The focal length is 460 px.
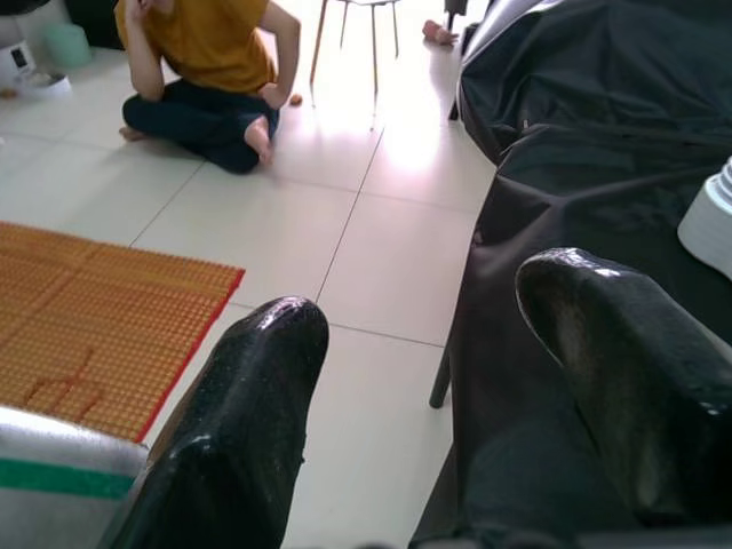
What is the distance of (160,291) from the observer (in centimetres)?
109.9

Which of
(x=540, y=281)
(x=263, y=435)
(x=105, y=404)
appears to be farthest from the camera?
(x=105, y=404)

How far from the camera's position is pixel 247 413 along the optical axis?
0.201 feet

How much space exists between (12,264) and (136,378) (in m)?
0.46

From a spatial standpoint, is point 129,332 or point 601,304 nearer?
point 601,304

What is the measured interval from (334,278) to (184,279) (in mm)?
369

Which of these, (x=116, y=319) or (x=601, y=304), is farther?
(x=116, y=319)

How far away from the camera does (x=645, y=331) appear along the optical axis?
6.6 cm

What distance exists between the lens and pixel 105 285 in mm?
1094

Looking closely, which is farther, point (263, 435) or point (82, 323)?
point (82, 323)

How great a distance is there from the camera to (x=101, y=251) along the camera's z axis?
1169mm

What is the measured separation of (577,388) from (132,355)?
104.0cm

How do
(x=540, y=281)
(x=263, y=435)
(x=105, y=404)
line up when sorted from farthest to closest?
(x=105, y=404) > (x=540, y=281) > (x=263, y=435)

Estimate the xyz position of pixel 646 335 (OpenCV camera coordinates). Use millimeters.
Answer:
(40, 9, 65)

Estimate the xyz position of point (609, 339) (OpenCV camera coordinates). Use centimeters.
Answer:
(3.7, 1.1, 7.1)

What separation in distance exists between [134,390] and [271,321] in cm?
96.4

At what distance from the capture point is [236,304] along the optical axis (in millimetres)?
1058

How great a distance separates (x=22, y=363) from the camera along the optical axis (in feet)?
3.01

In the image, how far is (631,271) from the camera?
0.263ft

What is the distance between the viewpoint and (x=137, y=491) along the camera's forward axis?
0.06m

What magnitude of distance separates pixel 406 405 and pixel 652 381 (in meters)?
0.88

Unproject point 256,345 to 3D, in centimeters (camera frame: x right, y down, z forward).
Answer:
(-1.8, 1.3, 7.5)

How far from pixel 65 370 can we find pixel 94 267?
29.9 cm
